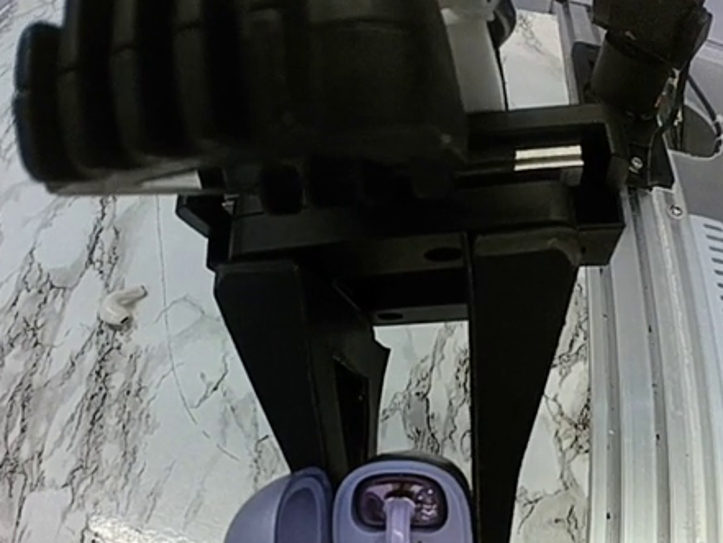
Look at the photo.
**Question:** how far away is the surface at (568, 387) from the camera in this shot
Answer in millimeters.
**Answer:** About 277 mm

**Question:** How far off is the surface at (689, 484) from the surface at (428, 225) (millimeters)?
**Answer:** About 245 mm

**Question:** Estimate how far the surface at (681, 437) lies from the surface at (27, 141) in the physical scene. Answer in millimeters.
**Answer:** About 316 mm

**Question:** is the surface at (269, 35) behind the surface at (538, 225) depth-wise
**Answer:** No

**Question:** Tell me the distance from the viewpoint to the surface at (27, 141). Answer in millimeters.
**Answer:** About 36 mm

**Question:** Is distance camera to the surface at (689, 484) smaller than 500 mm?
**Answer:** Yes

